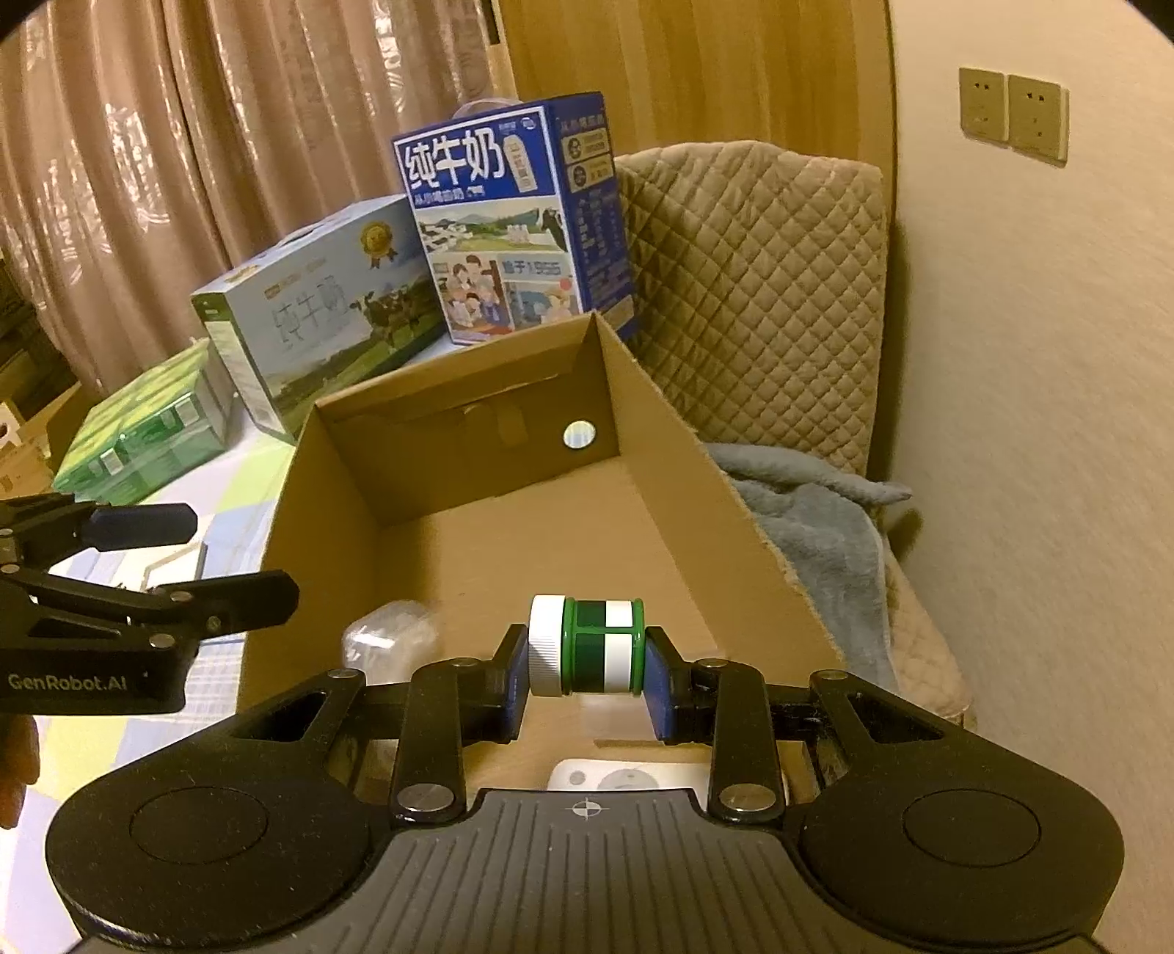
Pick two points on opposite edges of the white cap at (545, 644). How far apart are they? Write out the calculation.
Real size ≈ 2.5 cm
Endpoints: (544, 696), (547, 595)
Size in the image = √((547 − 544)² + (696 − 595)²) = 101 px
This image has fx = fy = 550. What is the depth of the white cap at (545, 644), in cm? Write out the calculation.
Distance from the camera = focal length × real size ÷ size in the image = 550 × 2.5 ÷ 101 = 13.6 cm
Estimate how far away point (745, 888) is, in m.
0.043
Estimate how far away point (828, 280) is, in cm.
61.5
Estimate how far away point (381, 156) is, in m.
1.164
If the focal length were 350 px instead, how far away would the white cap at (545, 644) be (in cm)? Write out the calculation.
Distance from the camera = focal length × real size ÷ size in the image = 350 × 2.5 ÷ 101 = 8.7 cm
